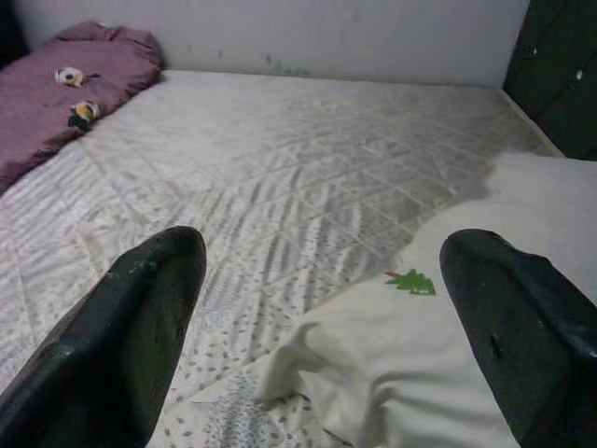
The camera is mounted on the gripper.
(1) How far away does the surface at (312, 175) sit from the point where this was shot? Use a full sentence.
Solution: The z-distance from the camera to the surface at (312, 175) is 833 mm.
(2) Okay, the pillow at (392, 374) versus the surface at (270, 390): which one's closer to the camera? Use a full sentence.
Solution: From the camera's viewpoint, the closer of the pillow at (392, 374) and the surface at (270, 390) is the pillow at (392, 374).
(3) The surface at (326, 372) — depth? Use a full sentence.
Solution: The camera sees the surface at (326, 372) at a depth of 393 mm.
(4) Please compute the straight-line distance between the pillow at (392, 374) and the surface at (34, 319). Use a full sentence.
Solution: Measured in 3D, the distance from the pillow at (392, 374) to the surface at (34, 319) is 479 mm.
(5) Tell me which of the surface at (436, 305) and the surface at (34, 319) sits nearer to the lens. Use a full sentence.
Solution: Of the surface at (436, 305) and the surface at (34, 319), the shallower in depth is the surface at (436, 305).
(6) Need the farther of the surface at (402, 260) and the surface at (534, 311) from the camera. Use a full sentence.
Solution: Of the pair the surface at (402, 260) and the surface at (534, 311), the one farther out is the surface at (402, 260).
